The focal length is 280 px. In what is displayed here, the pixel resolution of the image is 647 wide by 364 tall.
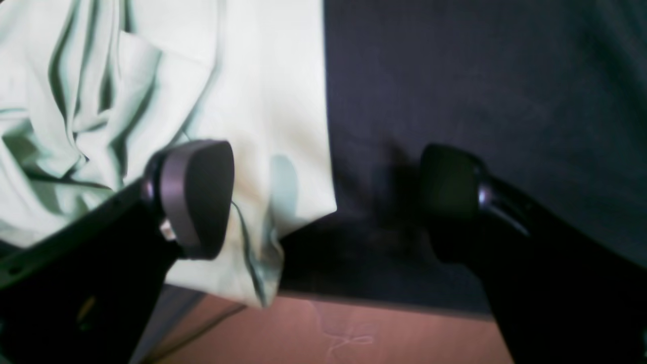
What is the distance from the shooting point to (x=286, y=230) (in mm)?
200

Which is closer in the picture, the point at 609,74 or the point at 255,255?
the point at 609,74

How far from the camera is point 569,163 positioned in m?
0.153

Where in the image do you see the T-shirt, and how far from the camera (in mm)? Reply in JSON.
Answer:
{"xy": [167, 92], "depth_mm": 174}

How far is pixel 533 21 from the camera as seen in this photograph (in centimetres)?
14.1

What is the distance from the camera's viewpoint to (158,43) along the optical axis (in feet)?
0.580

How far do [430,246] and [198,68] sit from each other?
7.45 inches

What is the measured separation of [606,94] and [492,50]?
0.206ft

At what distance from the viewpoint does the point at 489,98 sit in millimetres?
153

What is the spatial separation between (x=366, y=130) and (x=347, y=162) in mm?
24

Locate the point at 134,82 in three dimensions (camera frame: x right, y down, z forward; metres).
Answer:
(-0.108, -0.057, 0.157)

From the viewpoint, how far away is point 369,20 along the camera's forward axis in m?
0.154

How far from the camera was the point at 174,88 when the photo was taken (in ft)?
0.589

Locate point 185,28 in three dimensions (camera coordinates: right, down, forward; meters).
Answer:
(-0.086, -0.096, 0.171)

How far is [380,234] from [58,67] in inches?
8.39

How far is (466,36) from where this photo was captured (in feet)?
0.483
